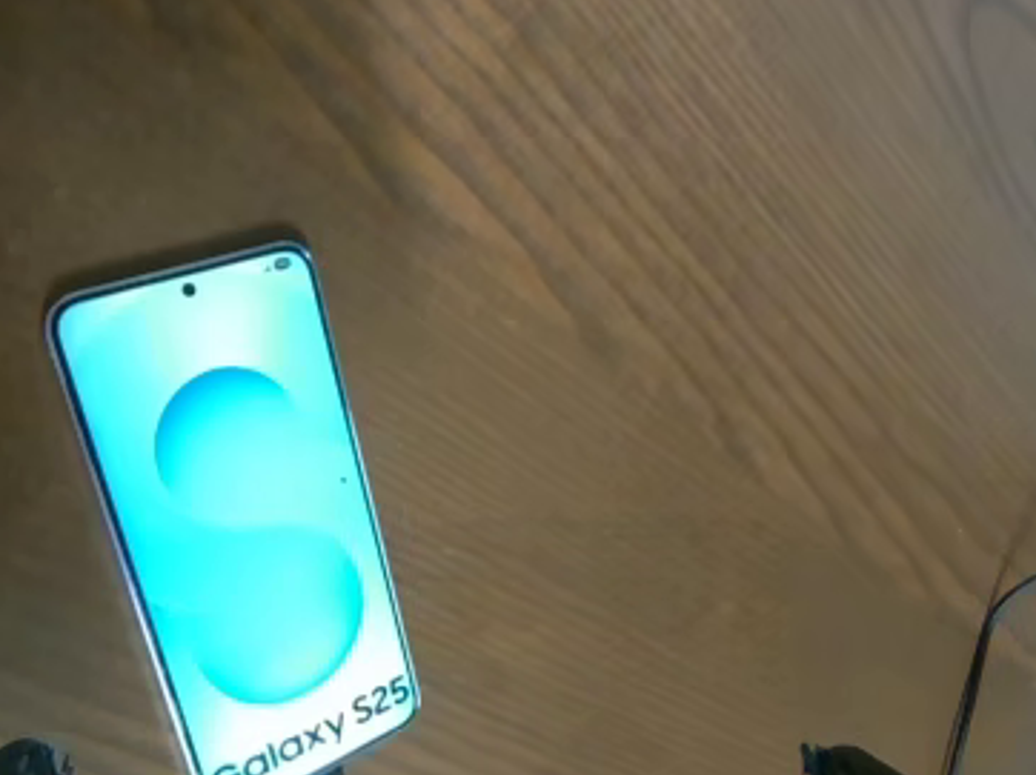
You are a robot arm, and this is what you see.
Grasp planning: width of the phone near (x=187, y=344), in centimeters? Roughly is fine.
7cm

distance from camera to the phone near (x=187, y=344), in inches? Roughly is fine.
Maybe 9in.

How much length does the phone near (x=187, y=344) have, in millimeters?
It's 144mm long.

